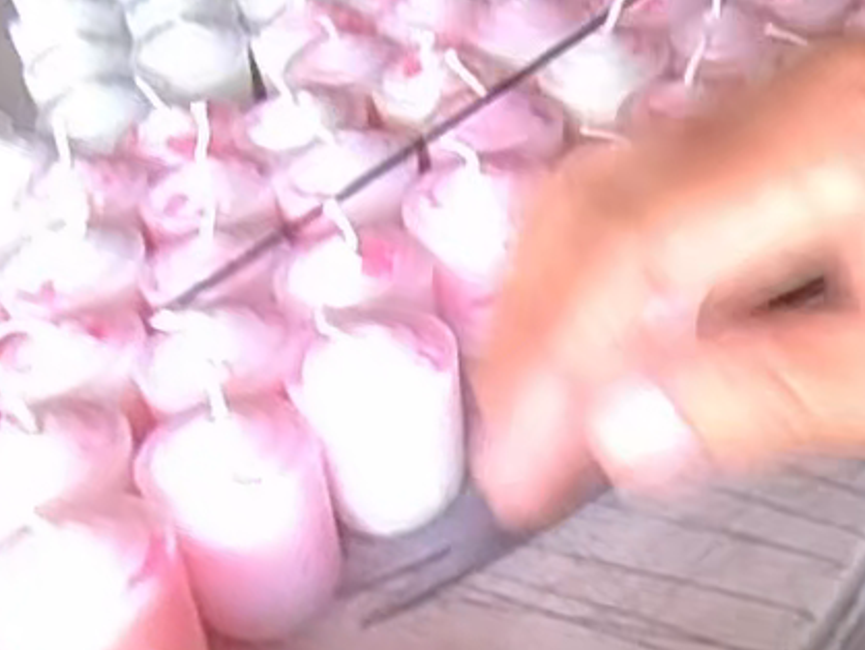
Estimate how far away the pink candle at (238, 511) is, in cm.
31.4
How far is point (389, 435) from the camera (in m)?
0.317
